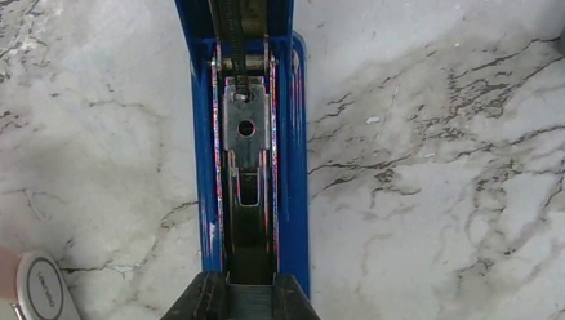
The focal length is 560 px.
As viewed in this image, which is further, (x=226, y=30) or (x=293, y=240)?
(x=293, y=240)

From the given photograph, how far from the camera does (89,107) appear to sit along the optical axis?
0.17 m

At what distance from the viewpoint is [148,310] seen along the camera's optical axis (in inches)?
7.40

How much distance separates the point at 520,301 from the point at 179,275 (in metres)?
0.12

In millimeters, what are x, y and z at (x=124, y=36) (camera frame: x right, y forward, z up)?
(-45, 163, 35)

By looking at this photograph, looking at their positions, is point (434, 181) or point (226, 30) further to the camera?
point (434, 181)

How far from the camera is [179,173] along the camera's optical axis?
0.17 m

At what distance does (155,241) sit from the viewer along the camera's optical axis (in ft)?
0.59

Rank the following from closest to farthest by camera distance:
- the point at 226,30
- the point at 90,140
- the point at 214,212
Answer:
the point at 226,30 → the point at 214,212 → the point at 90,140

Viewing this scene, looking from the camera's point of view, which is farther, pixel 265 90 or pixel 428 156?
pixel 428 156

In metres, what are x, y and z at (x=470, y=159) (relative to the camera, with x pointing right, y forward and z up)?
(0.057, 0.173, 0.000)

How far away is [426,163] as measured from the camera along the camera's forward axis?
17.3 centimetres

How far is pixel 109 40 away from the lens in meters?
0.16

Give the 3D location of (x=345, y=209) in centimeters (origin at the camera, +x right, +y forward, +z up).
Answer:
(2.0, 17.7, -1.6)

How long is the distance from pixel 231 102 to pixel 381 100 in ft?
0.17

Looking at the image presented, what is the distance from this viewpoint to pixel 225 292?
134 mm

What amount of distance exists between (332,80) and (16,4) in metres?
0.09

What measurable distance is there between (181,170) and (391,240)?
0.232 ft

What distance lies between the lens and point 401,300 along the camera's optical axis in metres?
0.19

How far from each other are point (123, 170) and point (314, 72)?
6.6cm

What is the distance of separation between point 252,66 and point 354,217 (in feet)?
0.21

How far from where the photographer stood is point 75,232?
180mm

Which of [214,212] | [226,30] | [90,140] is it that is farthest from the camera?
[90,140]
